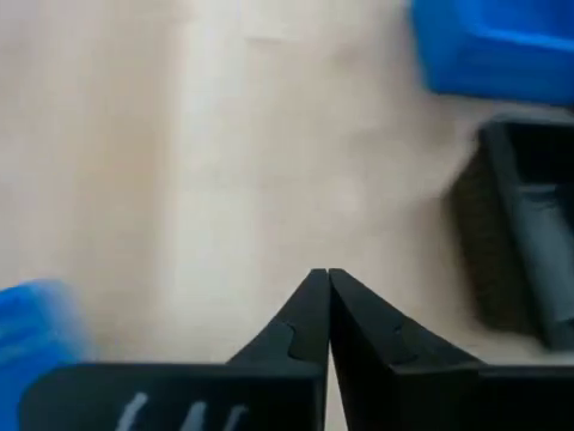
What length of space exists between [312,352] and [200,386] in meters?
0.029

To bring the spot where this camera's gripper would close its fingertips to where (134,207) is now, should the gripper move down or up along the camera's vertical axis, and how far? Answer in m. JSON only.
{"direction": "up", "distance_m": 0.023}

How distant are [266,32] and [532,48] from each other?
0.162m

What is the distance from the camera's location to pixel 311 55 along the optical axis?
26.0 centimetres

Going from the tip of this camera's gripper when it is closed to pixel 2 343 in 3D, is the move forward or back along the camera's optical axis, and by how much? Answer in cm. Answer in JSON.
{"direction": "forward", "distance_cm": 2.2}

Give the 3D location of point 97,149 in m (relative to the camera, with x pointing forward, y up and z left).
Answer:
(0.204, 0.035, 0.100)

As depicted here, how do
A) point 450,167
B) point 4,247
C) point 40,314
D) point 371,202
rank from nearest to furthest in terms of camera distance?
point 40,314 → point 4,247 → point 371,202 → point 450,167

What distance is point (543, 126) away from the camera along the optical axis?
190 mm

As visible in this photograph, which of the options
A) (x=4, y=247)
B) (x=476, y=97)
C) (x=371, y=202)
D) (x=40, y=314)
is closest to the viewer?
(x=40, y=314)

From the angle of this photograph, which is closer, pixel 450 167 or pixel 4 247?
pixel 4 247

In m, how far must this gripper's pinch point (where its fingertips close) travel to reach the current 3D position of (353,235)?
0.114

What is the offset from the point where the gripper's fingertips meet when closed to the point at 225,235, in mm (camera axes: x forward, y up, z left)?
(94, 9, 44)

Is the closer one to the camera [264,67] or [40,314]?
[40,314]

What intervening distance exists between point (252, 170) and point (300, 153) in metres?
0.032

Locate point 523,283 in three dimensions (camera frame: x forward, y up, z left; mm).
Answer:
(159, -28, -98)

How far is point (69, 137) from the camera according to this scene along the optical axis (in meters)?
0.203

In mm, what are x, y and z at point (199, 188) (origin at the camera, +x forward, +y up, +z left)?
(209, 14, 47)

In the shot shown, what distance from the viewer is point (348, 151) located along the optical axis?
9.43 inches

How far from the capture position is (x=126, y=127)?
0.212 m

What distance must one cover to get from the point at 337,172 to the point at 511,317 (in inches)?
4.61

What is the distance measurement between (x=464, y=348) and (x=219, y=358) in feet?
0.434

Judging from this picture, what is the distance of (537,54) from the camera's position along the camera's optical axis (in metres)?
0.225

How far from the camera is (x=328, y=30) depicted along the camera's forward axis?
10.71 inches

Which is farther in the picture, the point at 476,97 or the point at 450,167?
the point at 476,97

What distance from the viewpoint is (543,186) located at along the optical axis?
0.239 metres

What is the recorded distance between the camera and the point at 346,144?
241 millimetres

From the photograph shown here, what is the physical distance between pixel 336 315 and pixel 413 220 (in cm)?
16.3
